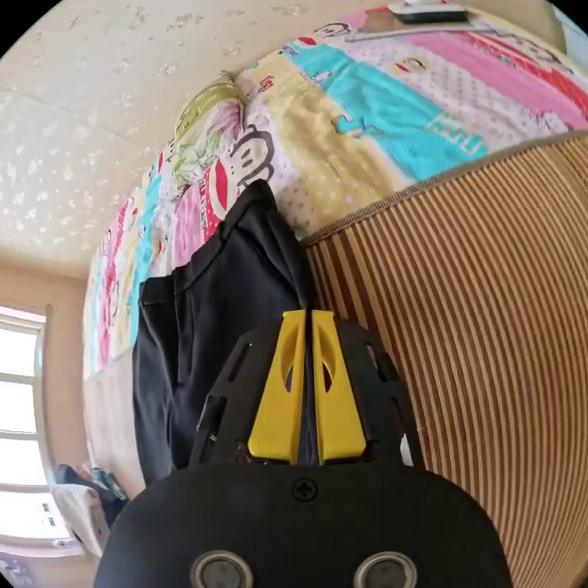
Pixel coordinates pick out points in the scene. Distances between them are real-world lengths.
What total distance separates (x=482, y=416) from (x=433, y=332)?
0.210 feet

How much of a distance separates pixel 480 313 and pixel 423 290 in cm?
3.9

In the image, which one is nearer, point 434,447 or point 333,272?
point 434,447

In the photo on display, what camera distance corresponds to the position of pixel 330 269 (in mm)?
168

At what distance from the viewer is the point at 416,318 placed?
0.126 meters

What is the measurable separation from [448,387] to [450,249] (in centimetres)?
8.7

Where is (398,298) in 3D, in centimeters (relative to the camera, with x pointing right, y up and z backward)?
(6.9, -0.2, -13.6)

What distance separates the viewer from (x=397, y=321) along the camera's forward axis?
0.432 ft

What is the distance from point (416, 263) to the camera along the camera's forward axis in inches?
5.19

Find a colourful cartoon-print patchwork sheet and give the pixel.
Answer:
(368,111)

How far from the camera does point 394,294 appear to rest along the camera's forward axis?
0.450ft

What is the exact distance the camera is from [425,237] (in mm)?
131

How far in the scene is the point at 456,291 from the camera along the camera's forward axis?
11.4 centimetres

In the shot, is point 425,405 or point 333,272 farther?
point 333,272

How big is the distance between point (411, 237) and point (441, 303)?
0.160 ft

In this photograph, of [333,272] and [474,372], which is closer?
[474,372]

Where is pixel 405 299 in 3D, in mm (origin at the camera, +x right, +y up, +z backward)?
(72, -2, -133)

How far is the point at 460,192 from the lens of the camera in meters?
0.123
